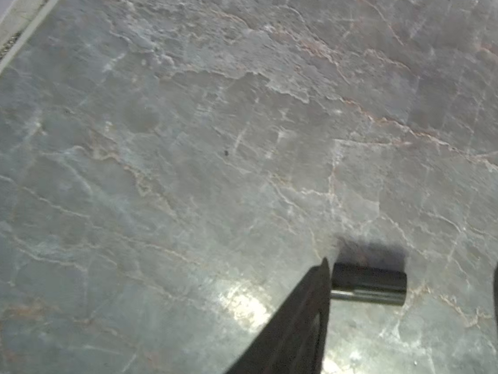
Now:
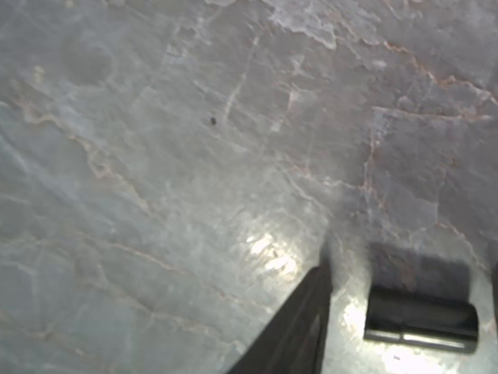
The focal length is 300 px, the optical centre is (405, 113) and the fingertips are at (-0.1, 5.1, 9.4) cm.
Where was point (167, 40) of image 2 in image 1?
[198, 101]
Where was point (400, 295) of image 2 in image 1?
[355, 270]
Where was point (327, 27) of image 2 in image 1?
[303, 90]
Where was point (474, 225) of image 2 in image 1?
[404, 216]
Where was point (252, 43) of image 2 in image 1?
[254, 101]
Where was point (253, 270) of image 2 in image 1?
[250, 258]
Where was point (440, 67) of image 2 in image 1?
[376, 112]
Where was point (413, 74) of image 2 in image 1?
[359, 117]
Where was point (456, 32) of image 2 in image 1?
[385, 90]
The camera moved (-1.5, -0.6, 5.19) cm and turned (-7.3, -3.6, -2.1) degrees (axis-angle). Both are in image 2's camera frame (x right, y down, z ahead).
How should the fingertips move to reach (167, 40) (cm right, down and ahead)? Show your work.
Same point in image 1: (198, 101)
Lens distortion: small
Without the rotation = (198, 101) rotated by (7.3, 3.6, 2.1) degrees = (223, 56)
Disparity in x = 223 - 167 = 56 px
Pixels from centre = 223 - 405 = -182 px
Depth = (focal length * move right - pixels from centre * move ahead) / disparity = (300 * (-1.5) - (-182) * 5.19) / 56 = (-450 - (-944.58)) / 56 = 494.58 / 56 = 8.8 cm
Right of the camera: about -7.1 cm
Down from the camera: about -2.0 cm
Offset = (right, down, depth) - fingertips = (-7.1, -2.0, 8.8) - (-0.1, 5.1, 9.4) = (-7.0, -7.1, -0.6) cm
If I closed now, would that point be between the fingertips? no
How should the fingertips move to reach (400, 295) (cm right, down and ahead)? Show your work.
Same point in image 1: (355, 270)
Lens distortion: small
Without the rotation = (355, 270) rotated by (7.3, 3.6, 2.1) degrees = (372, 222)
Disparity in y = 222 - 295 = -73 px
Pixels from centre = 222 - 113 = 109 px
Depth = (focal length * move down - pixels from centre * move ahead) / disparity = (300 * (-0.6) - 109 * 5.19) / (-73) = (-180 - 565.71) / (-73) = -745.71 / (-73) = 10.2 cm
Right of the camera: about -0.2 cm
Down from the camera: about 5.8 cm
Offset = (right, down, depth) - fingertips = (-0.2, 5.8, 10.2) - (-0.1, 5.1, 9.4) = (-0.1, 0.7, 0.8) cm
If I closed now, would that point be between the fingertips? yes
